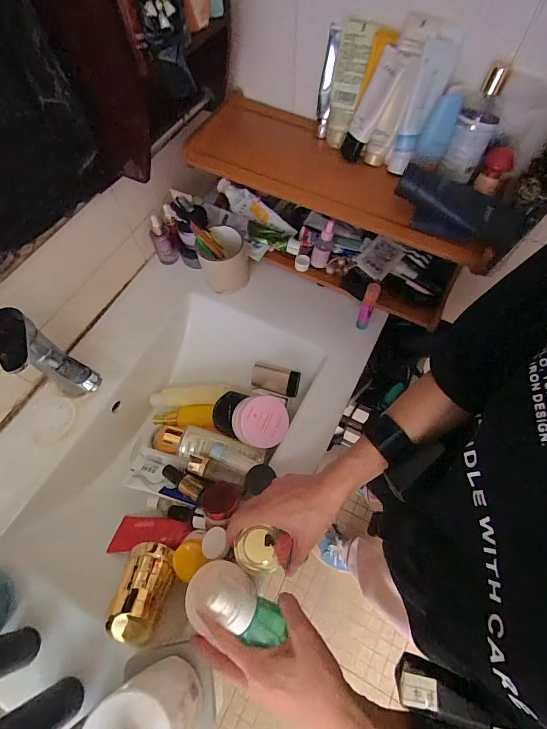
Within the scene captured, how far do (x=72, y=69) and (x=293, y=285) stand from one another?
0.417 meters

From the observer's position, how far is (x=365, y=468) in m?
0.394

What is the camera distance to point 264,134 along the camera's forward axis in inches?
22.89

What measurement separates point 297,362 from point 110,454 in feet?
1.194

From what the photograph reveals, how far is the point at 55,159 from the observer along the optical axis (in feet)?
1.434

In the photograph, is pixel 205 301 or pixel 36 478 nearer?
pixel 36 478

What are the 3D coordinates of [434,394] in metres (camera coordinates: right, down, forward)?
(0.176, 0.033, 0.388)

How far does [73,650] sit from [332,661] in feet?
1.096

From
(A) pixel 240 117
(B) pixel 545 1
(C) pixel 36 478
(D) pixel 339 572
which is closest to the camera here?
(B) pixel 545 1

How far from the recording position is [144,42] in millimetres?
377

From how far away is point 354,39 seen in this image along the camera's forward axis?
483 mm

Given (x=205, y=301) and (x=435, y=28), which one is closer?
(x=435, y=28)

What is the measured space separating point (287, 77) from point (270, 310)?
1.356 ft

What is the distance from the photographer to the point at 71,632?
44.9cm

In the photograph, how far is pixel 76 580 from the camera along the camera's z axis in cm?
49.3

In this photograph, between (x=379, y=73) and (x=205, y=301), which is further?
(x=205, y=301)

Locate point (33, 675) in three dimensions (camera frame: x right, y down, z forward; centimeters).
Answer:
(-27.9, 36.1, 41.4)

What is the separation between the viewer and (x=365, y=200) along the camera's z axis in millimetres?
515

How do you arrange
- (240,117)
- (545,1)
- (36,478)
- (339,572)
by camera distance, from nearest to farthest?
1. (545,1)
2. (36,478)
3. (240,117)
4. (339,572)

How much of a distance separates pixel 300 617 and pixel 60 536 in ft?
1.275

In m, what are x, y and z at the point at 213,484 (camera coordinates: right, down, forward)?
(-0.087, 0.173, 0.513)

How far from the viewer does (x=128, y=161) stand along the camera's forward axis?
0.497m

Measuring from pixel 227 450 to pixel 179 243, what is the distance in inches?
15.30
